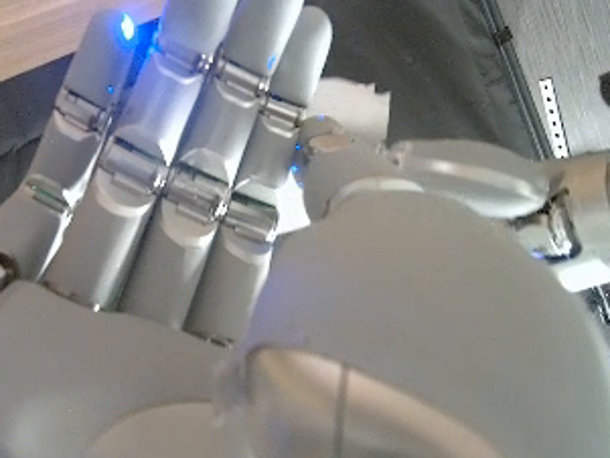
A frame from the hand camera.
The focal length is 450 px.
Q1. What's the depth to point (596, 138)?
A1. 210.6 centimeters

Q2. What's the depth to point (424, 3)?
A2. 88.5 centimeters

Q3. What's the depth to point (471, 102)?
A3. 95.5 centimeters

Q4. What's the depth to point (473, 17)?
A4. 95.7 centimeters

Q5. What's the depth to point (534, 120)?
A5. 106.2 centimeters

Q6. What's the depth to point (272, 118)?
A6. 11.4 centimeters

